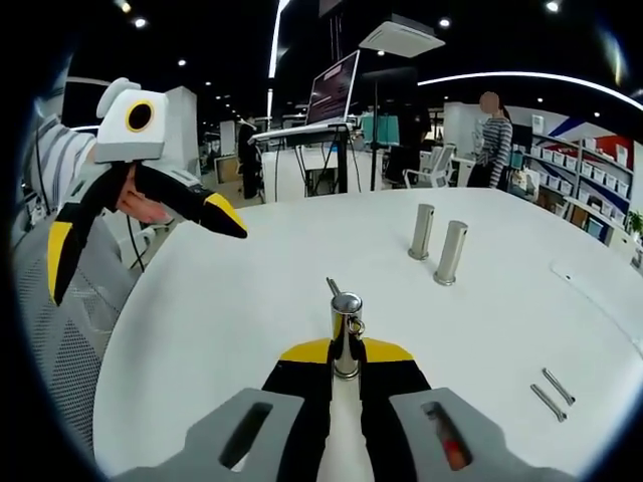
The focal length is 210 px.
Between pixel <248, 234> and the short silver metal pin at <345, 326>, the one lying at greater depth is pixel <248, 234>.
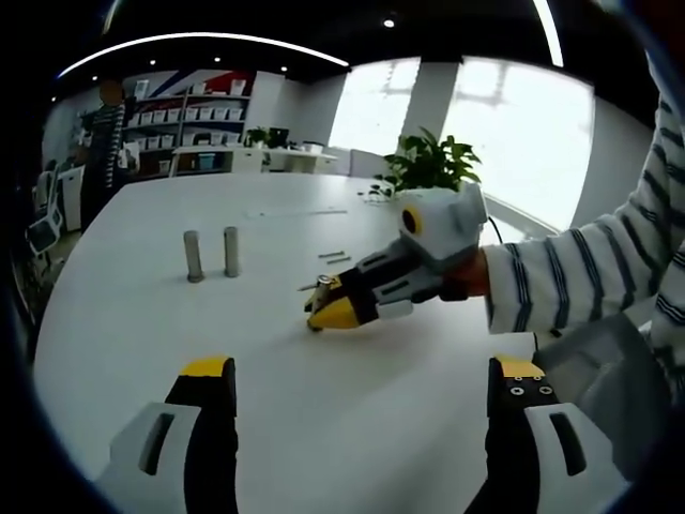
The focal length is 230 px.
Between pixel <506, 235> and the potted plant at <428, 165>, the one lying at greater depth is pixel <506, 235>.
